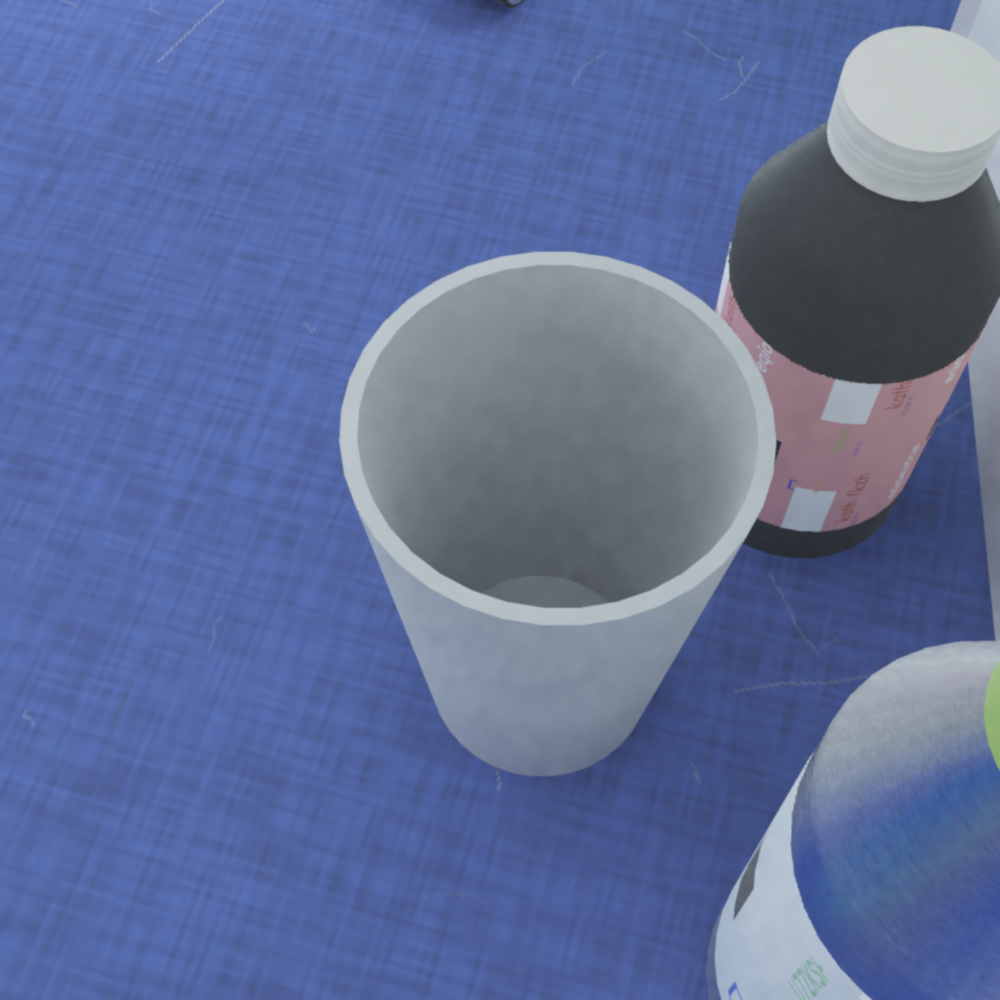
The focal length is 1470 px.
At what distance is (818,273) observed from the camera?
280 millimetres

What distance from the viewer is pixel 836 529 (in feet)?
1.154

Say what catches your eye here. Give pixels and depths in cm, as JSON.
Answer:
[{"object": "cup", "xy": [553, 491], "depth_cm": 32.8}]

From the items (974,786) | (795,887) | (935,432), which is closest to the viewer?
(974,786)

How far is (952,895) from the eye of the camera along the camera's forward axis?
0.189 metres

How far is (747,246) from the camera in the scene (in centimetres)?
29.3

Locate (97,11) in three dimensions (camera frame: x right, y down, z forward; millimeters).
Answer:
(-125, -151, 454)

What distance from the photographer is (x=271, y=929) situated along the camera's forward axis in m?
0.321

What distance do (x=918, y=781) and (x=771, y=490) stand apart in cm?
15.3

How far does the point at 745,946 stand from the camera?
0.268m

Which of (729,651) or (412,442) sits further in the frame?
(729,651)

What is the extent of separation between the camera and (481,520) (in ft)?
1.084

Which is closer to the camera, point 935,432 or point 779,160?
point 779,160

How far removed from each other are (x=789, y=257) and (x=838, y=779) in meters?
0.115

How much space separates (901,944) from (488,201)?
10.64 inches

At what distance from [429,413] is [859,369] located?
0.281 feet

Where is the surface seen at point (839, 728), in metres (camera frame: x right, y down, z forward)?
(0.050, 0.033, 0.215)

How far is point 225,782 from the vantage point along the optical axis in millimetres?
337
